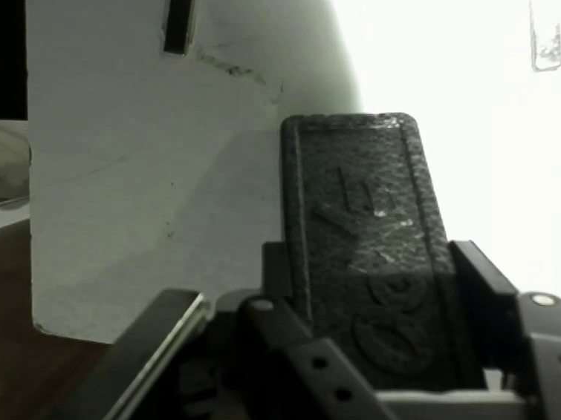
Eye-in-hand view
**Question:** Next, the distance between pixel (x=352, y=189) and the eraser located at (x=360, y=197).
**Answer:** 0.004 metres

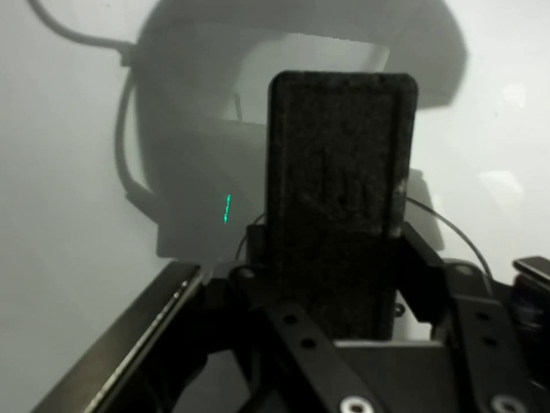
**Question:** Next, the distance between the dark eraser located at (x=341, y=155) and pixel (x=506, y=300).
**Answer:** 0.071 metres

